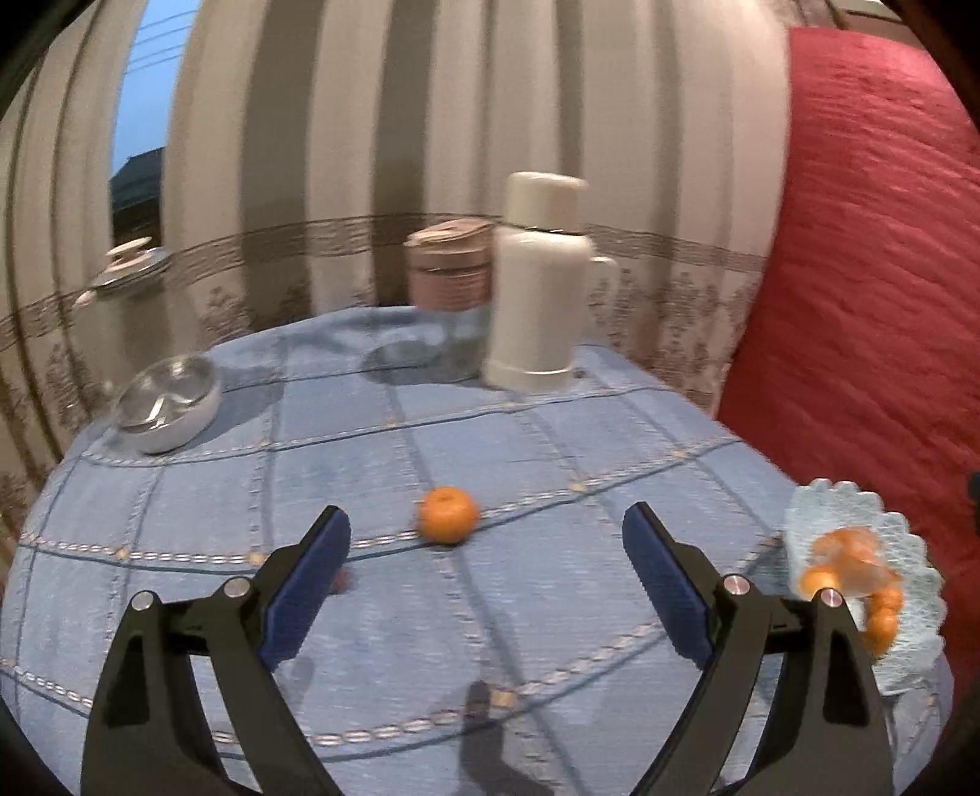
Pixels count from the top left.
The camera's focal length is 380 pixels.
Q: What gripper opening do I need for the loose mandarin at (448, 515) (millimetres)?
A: ~44mm
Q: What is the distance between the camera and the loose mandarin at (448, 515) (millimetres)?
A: ~237mm
